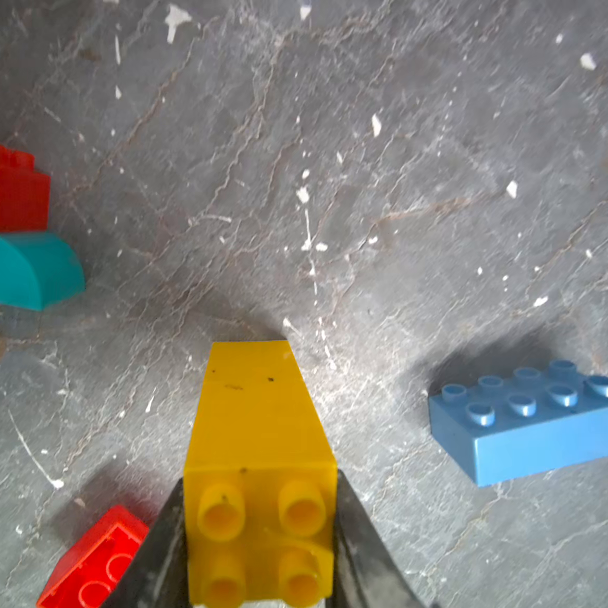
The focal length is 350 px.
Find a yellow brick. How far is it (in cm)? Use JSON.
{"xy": [259, 463], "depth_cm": 6.4}
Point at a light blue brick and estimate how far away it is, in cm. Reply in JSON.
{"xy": [534, 422], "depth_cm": 11.9}
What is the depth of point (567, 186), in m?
0.132
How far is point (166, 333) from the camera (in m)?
0.134
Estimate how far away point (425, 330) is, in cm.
14.0
